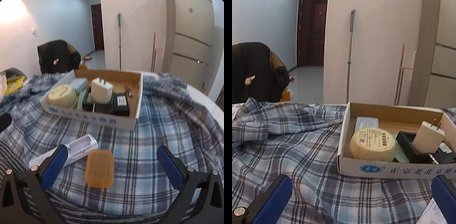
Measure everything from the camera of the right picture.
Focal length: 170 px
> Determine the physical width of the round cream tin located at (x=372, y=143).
Close to 6.8 cm.
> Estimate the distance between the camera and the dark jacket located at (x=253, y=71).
Estimated at 113.5 cm.
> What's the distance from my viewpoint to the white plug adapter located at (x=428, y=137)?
It's roughly 27.5 cm from the lens.
